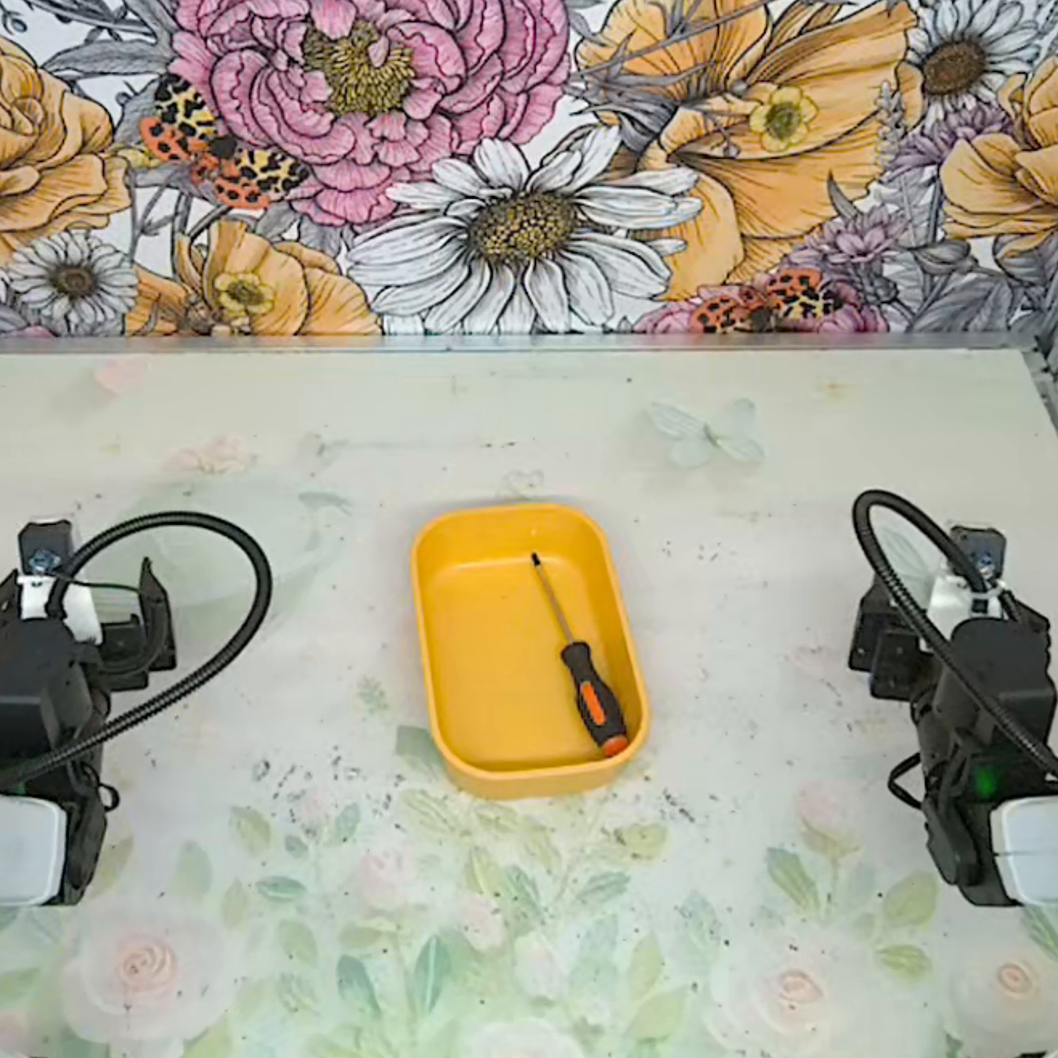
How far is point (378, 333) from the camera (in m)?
1.282
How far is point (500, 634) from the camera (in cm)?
102.3
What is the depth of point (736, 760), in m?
0.954
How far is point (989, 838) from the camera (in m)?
0.698
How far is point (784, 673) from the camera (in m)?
1.005
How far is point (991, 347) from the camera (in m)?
1.279
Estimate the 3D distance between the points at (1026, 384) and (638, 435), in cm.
40.3
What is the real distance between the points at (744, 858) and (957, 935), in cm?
15.3
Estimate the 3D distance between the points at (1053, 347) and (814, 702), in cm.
53.4
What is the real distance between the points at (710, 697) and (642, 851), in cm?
14.6
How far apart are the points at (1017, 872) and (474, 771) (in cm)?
35.3
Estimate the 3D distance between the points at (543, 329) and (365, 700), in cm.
47.4
